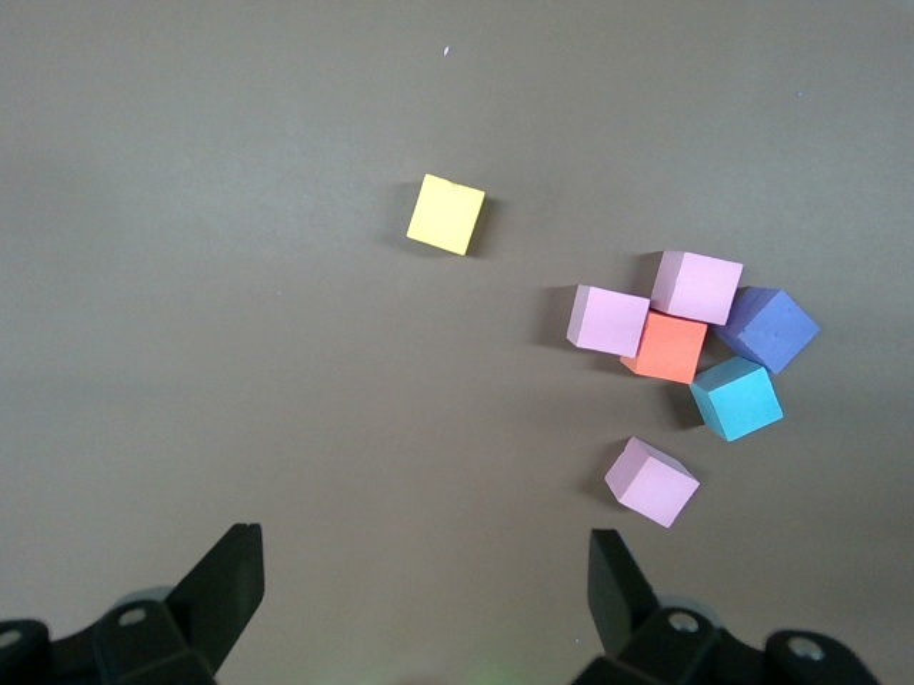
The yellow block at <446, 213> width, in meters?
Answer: 0.059
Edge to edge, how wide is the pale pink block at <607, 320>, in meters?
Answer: 0.073
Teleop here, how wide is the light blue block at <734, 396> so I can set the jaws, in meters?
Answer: 0.075
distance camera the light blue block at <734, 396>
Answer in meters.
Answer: 0.556
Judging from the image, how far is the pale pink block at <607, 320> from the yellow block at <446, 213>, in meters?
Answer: 0.187
